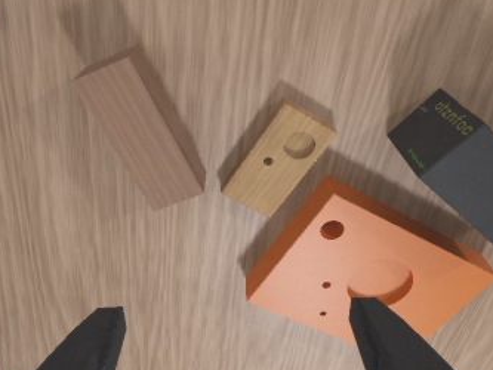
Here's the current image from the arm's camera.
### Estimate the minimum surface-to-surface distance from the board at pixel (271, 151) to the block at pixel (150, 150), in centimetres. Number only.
1.2

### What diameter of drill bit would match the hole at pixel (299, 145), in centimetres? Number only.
1.7

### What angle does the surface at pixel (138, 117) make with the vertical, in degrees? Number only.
90

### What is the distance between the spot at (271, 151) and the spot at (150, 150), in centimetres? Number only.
6.5

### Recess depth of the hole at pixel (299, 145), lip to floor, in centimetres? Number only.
0.4

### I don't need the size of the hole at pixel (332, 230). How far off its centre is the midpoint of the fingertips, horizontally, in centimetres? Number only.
7.4

